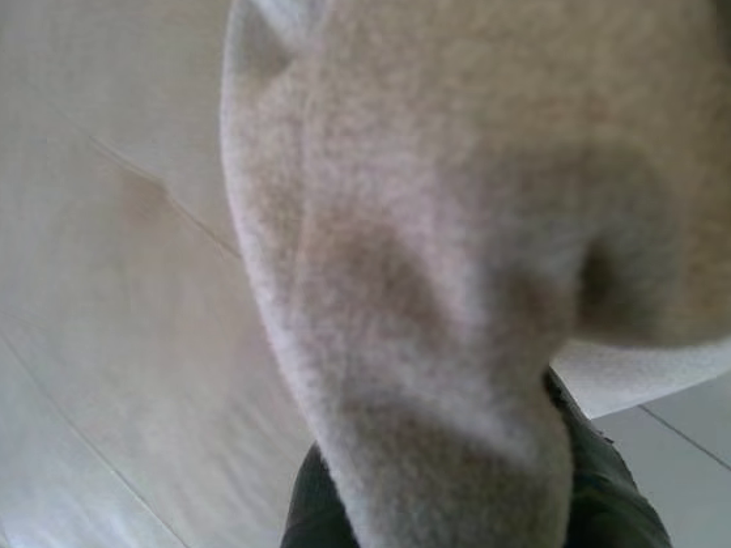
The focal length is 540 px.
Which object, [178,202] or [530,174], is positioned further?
[178,202]

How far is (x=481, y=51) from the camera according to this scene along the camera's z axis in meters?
0.070

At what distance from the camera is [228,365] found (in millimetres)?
445

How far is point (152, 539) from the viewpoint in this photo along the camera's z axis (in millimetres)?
508

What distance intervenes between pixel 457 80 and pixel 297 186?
0.026m

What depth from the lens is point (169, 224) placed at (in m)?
0.481

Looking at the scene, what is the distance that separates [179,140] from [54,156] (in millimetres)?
207

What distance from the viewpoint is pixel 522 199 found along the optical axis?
0.065 meters

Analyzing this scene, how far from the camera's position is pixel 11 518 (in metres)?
0.653

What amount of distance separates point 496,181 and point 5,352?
2.441 ft

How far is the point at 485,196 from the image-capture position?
0.065 meters

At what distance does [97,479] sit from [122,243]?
244 mm

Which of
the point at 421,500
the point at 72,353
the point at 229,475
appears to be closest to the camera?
the point at 421,500

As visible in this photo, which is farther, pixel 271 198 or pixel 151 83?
pixel 151 83

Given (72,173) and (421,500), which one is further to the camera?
(72,173)

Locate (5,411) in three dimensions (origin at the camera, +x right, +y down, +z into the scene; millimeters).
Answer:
(-433, 166, 652)

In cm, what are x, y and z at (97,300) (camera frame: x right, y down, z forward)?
(-26.7, 2.6, 54.0)

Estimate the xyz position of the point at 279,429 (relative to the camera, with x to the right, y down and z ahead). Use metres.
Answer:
(-0.068, 0.123, 0.420)

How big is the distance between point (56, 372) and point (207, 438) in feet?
0.769

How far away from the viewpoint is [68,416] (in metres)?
0.572

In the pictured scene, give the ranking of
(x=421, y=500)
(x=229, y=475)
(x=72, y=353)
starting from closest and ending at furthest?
(x=421, y=500)
(x=229, y=475)
(x=72, y=353)

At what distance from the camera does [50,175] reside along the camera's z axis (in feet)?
1.935

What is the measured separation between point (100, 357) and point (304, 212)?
1.800 ft
